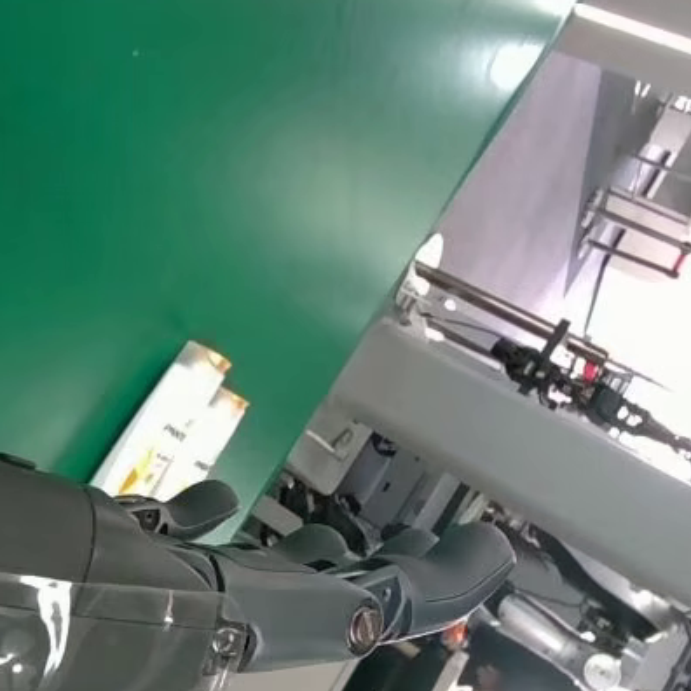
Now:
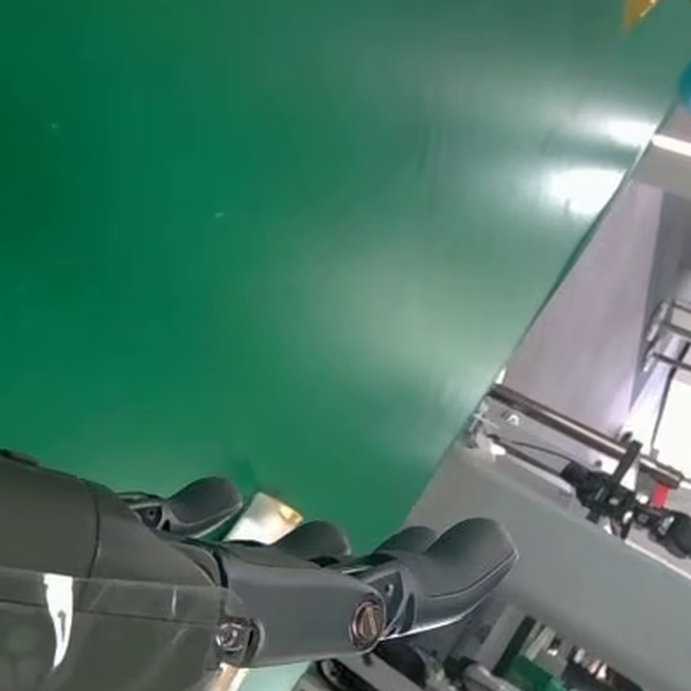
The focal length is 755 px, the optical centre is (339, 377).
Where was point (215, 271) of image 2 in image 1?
[133, 128]
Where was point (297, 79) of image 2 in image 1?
out of view
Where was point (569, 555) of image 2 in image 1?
[497, 424]
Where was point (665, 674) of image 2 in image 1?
[581, 528]
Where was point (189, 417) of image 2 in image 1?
[116, 275]
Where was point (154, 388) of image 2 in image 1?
[79, 244]
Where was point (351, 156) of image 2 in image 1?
[264, 15]
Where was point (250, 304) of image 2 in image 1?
[170, 164]
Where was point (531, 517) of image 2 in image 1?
[461, 391]
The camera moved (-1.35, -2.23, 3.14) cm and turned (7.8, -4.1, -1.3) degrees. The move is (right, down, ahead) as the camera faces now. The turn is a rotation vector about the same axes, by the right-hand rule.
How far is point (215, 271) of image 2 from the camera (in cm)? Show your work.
In image 1: (133, 128)
Lens distortion: small
Corrected for the turn = (133, 128) rotated by (-7.8, 4.1, 1.3) degrees = (200, 237)
Shift in y = 237 − 271 = -34 px
Pixels from centre = 237 − 377 = -140 px
Depth = (focal length × move down − pixels from centre × move ahead) / shift = (755 × (-2.23) − (-140) × 3.14) / (-34) = (-1683.65 − (-439.6)) / (-34) = -1244.05 / (-34) = 36.6 cm
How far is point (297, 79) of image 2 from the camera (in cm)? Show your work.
In image 1: out of view, so can't triangulate
Estimated depth ≈ 35.5 cm
